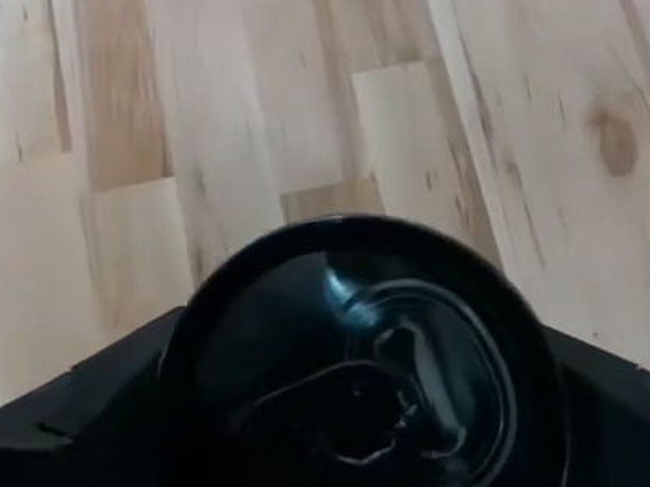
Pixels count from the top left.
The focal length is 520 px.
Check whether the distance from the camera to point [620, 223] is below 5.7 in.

no

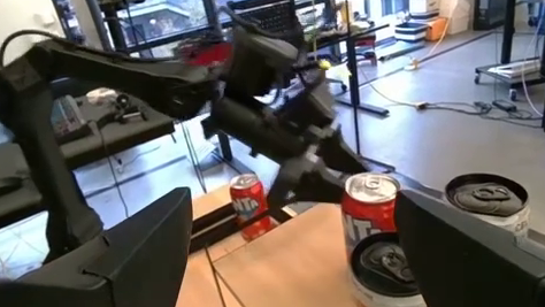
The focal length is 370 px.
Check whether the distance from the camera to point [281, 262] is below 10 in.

no

